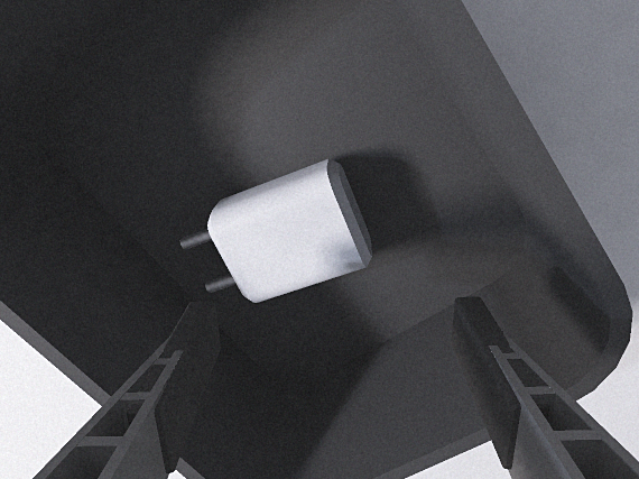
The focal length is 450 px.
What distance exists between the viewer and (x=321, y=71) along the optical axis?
143 mm

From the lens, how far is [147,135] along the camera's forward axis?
0.156 m

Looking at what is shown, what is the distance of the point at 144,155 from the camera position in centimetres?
15.9

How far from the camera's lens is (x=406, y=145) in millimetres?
151

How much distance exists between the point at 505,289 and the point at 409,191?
0.165 ft

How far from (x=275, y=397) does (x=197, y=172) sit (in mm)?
96

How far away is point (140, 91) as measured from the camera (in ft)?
0.490

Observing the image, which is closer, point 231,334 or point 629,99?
point 629,99

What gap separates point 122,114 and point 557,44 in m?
0.144

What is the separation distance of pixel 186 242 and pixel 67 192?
45 millimetres

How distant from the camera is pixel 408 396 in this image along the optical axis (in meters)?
0.154

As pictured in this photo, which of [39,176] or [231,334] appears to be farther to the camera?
[231,334]

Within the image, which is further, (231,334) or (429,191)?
(231,334)

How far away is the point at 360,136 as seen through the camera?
15.1 cm

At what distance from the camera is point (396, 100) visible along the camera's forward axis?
145mm

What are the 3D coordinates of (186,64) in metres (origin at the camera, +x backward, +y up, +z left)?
(-0.145, 0.057, 0.043)

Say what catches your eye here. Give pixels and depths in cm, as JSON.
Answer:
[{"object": "bin", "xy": [216, 98], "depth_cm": 14.9}, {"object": "plug", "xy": [287, 233], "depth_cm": 14.2}]

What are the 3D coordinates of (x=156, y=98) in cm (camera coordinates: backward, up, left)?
(-15.0, 4.8, 5.5)
